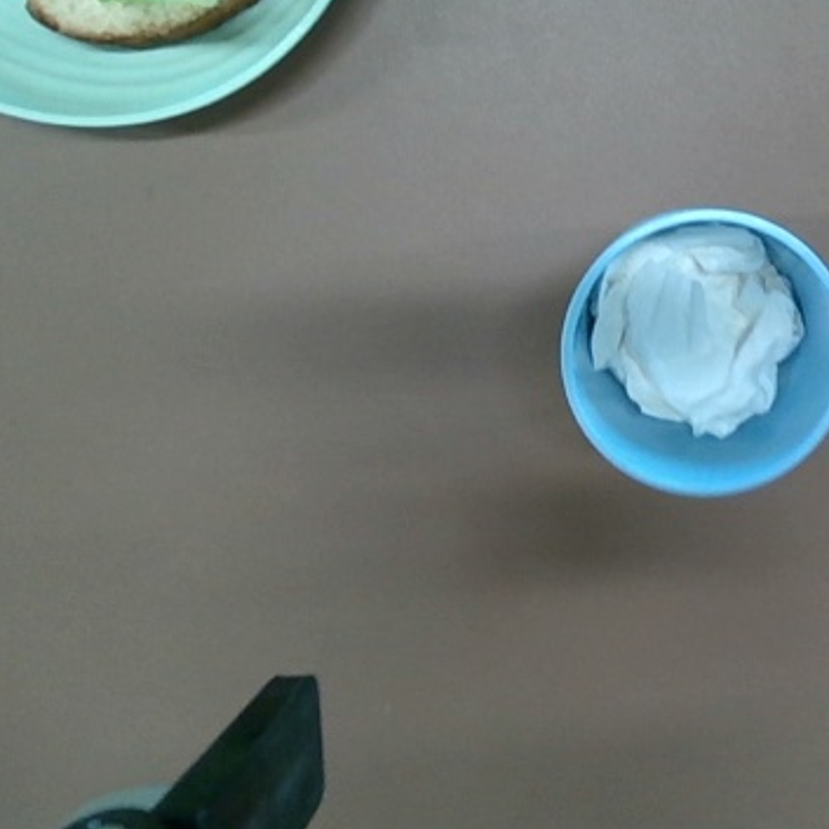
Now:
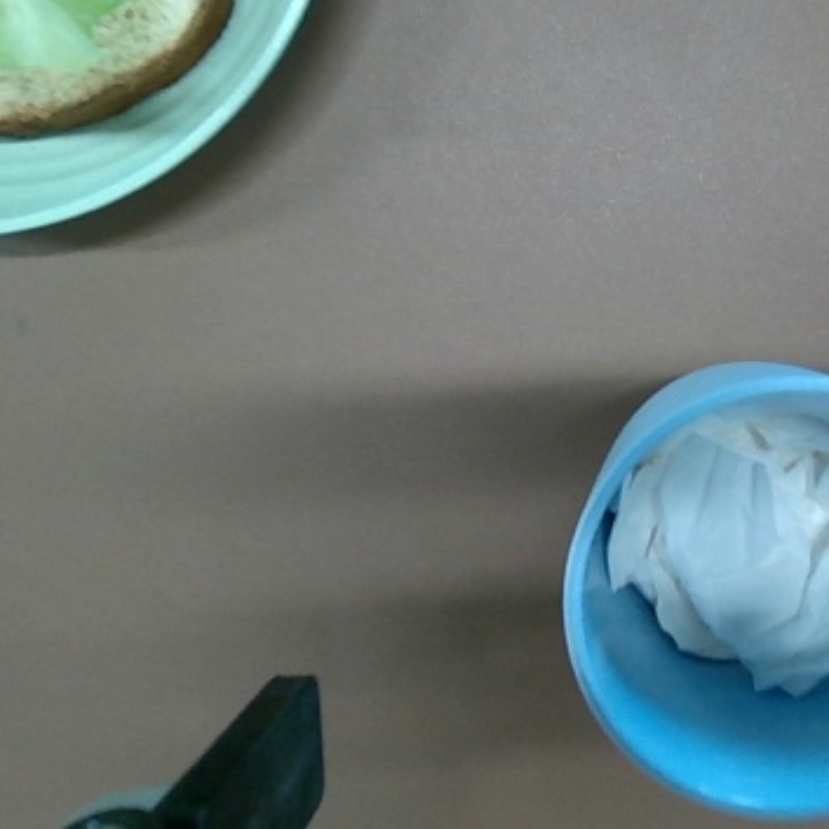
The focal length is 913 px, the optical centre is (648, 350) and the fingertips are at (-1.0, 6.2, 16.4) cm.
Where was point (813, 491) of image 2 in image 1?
[737, 303]
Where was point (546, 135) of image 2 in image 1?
[539, 41]
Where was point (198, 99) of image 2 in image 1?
[275, 16]
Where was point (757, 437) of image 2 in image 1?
[697, 264]
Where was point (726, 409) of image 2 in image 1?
[672, 242]
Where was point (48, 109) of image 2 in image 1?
[165, 27]
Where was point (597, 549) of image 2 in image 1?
[583, 343]
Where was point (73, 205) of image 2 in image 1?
[188, 102]
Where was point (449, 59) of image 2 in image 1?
out of view
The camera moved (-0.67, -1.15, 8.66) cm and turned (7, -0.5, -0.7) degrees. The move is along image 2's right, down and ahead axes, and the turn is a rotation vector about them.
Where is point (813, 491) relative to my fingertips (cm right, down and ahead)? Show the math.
Match in image 1: (737, 303)
Lens distortion: small
Corrected for the turn = (737, 303) rotated by (-7, 0.5, 0.7) degrees = (745, 416)
Disparity in y = 416 - 491 = -75 px
Pixels from centre = 416 - 350 = 66 px
Depth = (focal length · move down - pixels from centre · move ahead) / disparity = (913 · (-1.15) - 66 · 8.66) / (-75) = (-1049.95 - 571.56) / (-75) = -1621.51 / (-75) = 21.6 cm
Right of the camera = (x - centre x) · depth / focal length = (813 - 648) · 21.6 / 913 = 3.9 cm
Down from the camera = (y - centre y) · depth / focal length = (491 - 350) · 21.6 / 913 = 3.3 cm
From the fingertips = (right, down, depth) - fingertips = (3.9, 3.3, 21.6) - (-1.0, 6.2, 16.4) = (4.9, -2.9, 5.2) cm
If I closed now, would that point be between the fingertips? no
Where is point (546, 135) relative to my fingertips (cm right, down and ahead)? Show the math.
Match in image 1: (539, 41)
Lens distortion: small
Corrected for the turn = (539, 41) rotated by (-7, 0.5, 0.7) degrees = (554, 160)
Disparity in y = 160 - 135 = 25 px
Pixels from centre = 160 - 350 = -190 px
Depth = (focal length · move down - pixels from centre · move ahead) / disparity = (913 · (-1.15) - (-190) · 8.66) / 25 = (-1049.95 - (-1645.4)) / 25 = 595.45 / 25 = 23.8 cm
Right of the camera = (x - centre x) · depth / focal length = (546 - 648) · 23.8 / 913 = -2.7 cm
Down from the camera = (y - centre y) · depth / focal length = (135 - 350) · 23.8 / 913 = -5.6 cm
From the fingertips = (right, down, depth) - fingertips = (-2.7, -5.6, 23.8) - (-1.0, 6.2, 16.4) = (-1.7, -11.8, 7.4) cm
If I closed now, would that point be between the fingertips? no
